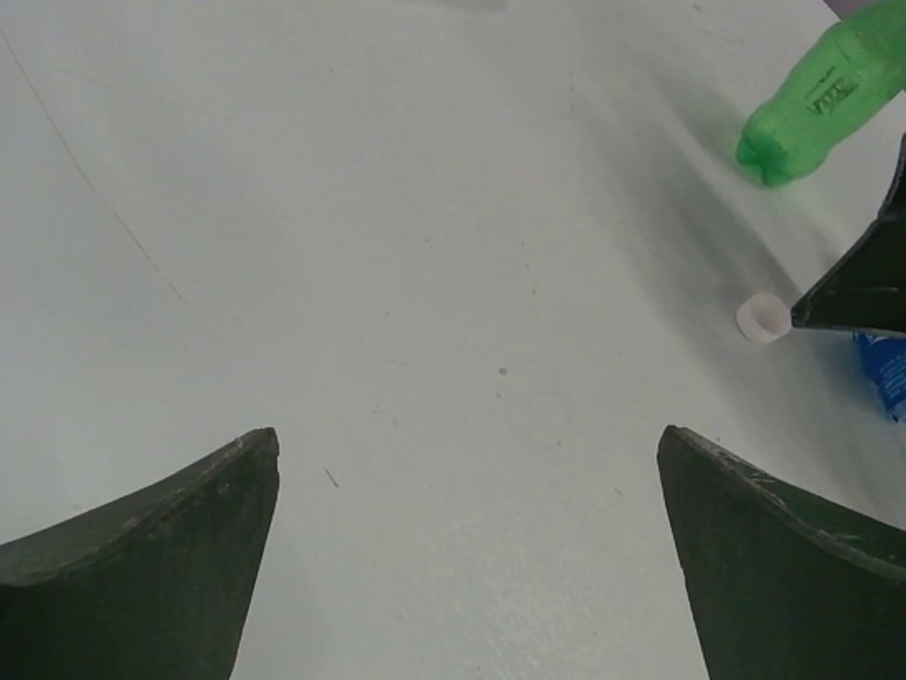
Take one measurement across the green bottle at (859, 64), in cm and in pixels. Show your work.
Physical size: about 5.9 cm
Edge pixels: (827, 29), (892, 99)
Size in the image = sqrt((892 - 827)^2 + (99 - 29)^2) = 96 px
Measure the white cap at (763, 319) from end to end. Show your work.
Physical size: about 3.1 cm
Edge pixels: (745, 301), (781, 336)
Size in the image = sqrt((781 - 745)^2 + (336 - 301)^2) = 50 px
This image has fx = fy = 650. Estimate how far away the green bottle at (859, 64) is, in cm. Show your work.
Distance = focal length * physical size / size in the image = 650 * 5.9 / 96 = 39.9 cm
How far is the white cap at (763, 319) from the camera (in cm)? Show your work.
Distance = focal length * physical size / size in the image = 650 * 3.1 / 50 = 40.3 cm
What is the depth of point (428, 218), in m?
0.370
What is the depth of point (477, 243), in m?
0.372
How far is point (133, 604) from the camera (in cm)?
8.7
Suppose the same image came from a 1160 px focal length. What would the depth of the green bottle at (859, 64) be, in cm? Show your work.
Distance = focal length * physical size / size in the image = 1160 * 5.9 / 96 = 71.3 cm
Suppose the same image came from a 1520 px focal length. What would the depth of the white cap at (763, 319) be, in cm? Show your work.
Distance = focal length * physical size / size in the image = 1520 * 3.1 / 50 = 94.2 cm
